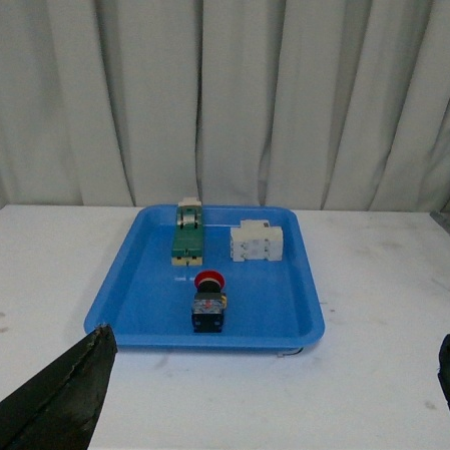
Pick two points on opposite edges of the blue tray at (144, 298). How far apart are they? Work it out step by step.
Actual size ~ 25.8 cm
Edges: (108, 274), (312, 280)
Size in pixels = sqrt((312 - 108)**2 + (280 - 274)**2) = 204 px
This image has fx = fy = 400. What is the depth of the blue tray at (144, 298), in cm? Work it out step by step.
Depth = focal length * actual size / size in pixels = 400 * 25.8 / 204 = 50.6 cm
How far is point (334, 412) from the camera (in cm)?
37.9
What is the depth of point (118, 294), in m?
0.50
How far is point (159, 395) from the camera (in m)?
0.39
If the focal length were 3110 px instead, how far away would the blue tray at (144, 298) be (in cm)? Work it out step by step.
Depth = focal length * actual size / size in pixels = 3110 * 25.8 / 204 = 393.3 cm
